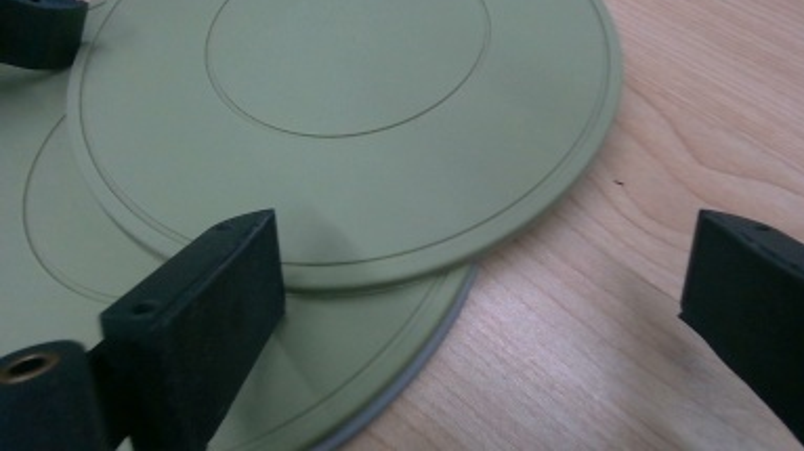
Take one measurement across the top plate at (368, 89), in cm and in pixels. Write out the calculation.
Actual span: about 14.4 cm
Opposite edges: (72, 119), (609, 119)
Span in pixels = 609 - 72 = 537 px
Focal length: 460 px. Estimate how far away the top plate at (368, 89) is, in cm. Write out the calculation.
Depth = focal length * actual span / span in pixels = 460 * 14.4 / 537 = 12.3 cm
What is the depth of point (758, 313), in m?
0.07
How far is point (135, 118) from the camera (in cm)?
12.3
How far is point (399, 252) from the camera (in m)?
0.11
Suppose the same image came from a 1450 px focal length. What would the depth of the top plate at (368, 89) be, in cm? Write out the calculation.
Depth = focal length * actual span / span in pixels = 1450 * 14.4 / 537 = 38.9 cm
